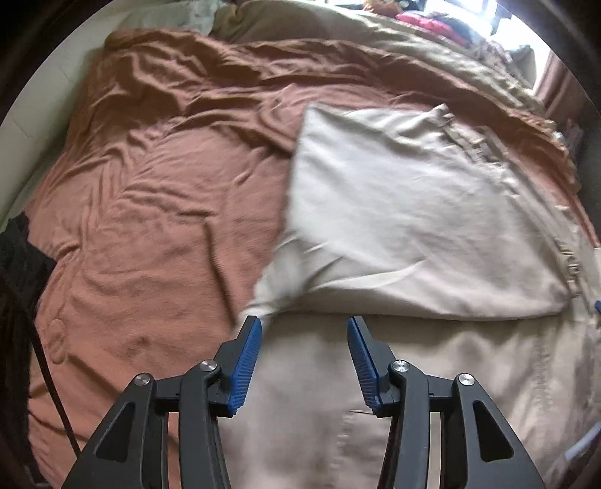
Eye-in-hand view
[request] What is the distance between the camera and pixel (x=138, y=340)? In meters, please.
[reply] It's 0.141 meters away.
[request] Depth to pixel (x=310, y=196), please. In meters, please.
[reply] Roughly 0.200 meters.
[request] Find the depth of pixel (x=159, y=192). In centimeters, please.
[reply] Roughly 22.2 centimeters from the viewpoint.
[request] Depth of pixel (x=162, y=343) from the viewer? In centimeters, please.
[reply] The camera is 14.3 centimeters from pixel (x=162, y=343).
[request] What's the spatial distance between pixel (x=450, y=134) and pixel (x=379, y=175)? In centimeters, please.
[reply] Somewhere around 22.4 centimeters.
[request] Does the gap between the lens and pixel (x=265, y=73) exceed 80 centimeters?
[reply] nope
